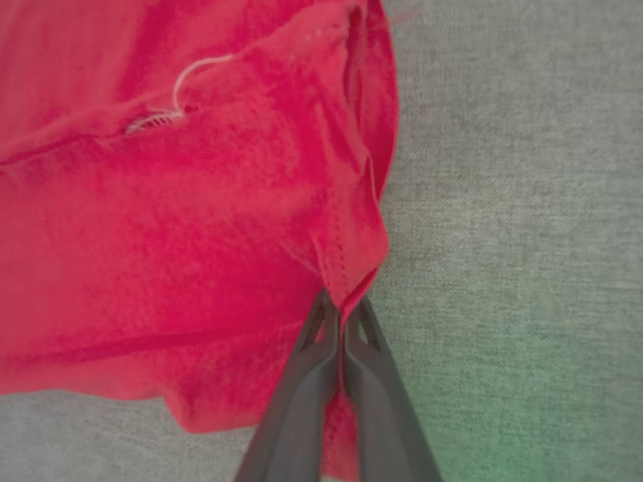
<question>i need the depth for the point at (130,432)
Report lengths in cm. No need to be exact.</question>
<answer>Measured from the camera, the point at (130,432) is 12 centimetres away.</answer>
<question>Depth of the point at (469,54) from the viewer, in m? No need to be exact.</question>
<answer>The camera is separated from the point at (469,54) by 0.10 metres.</answer>
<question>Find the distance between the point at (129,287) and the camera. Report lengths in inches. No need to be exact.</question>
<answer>The range from the camera to the point at (129,287) is 5 inches.</answer>
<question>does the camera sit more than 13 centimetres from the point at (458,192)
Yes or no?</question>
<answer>no</answer>
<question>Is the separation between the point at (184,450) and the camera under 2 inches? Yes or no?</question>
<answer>no</answer>
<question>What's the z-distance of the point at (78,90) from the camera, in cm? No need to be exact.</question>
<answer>Relative to the camera, the point at (78,90) sits at a depth of 13 centimetres.</answer>
